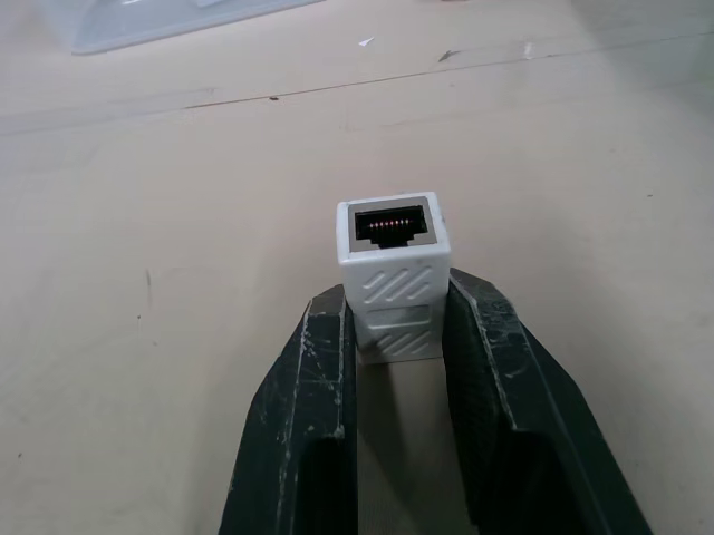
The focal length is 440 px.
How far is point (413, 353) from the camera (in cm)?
9.6
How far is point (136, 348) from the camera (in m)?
0.110
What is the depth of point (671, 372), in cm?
9.1
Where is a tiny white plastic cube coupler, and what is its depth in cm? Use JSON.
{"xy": [394, 276], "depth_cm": 8.2}
